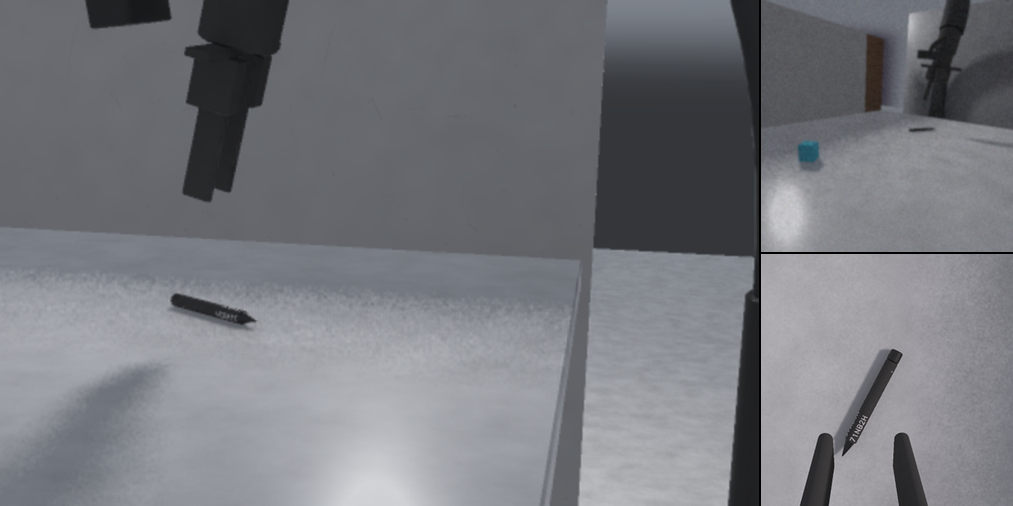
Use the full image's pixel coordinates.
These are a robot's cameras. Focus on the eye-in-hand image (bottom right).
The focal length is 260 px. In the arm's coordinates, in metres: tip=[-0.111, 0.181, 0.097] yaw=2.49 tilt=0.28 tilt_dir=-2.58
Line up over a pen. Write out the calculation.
Pen: at (872, 399)
Where the gripper would land: (852, 405)
Offset right in the picture ≈ 0.016 m
Offset up in the picture ≈ 0.006 m
Picture right, in the arm's axes = (cos(yaw), sin(yaw)) = (cos(2.49), sin(2.49)) = (-0.795, 0.606)
Picture up, in the arm's axes = (-sin(yaw), cos(yaw)) = (-0.606, -0.795)
Move = offset right · picture right + offset up · picture up = 0.016 · (-0.795, 0.606) + 0.006 · (-0.606, -0.795) = (-0.016, 0.005) m
Target = tip + move = (-0.111, 0.181) + (-0.016, 0.005) = (-0.127, 0.186) m
Distance to move = √((-0.016)² + 0.005²) = 0.017 m
Already lined up (within 0.02 m)? 0.017 < 0.02, so yes
